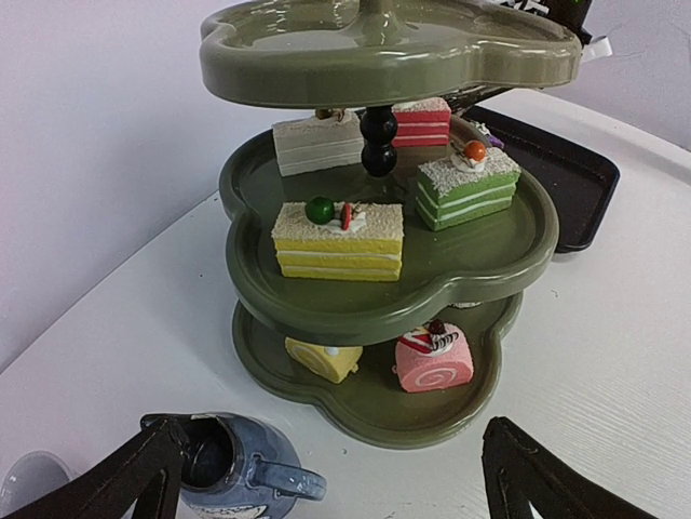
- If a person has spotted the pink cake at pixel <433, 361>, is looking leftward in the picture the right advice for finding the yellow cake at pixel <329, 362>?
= yes
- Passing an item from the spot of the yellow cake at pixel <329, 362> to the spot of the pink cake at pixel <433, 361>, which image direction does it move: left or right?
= right
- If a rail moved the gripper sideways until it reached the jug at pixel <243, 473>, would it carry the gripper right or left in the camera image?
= left
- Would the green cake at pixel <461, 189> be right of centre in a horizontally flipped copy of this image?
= no
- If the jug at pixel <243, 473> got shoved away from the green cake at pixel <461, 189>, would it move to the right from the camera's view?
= no
